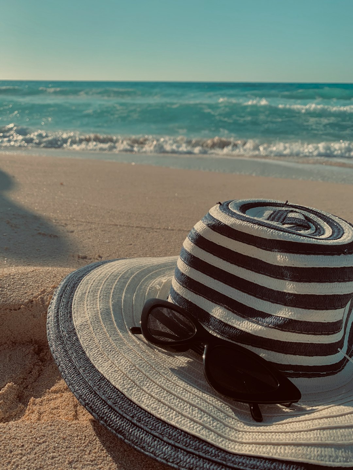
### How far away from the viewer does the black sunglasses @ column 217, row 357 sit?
Depth: 40.7 cm.

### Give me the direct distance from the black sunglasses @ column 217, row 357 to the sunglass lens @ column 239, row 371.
About 1.9 cm, straight-line.

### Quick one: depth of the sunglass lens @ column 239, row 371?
I'd estimate 40.1 cm.

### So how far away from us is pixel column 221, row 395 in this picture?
Roughly 40.0 cm from the viewpoint.

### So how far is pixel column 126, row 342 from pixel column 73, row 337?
~4.4 cm

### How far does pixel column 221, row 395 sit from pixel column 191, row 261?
roughly 10.9 cm

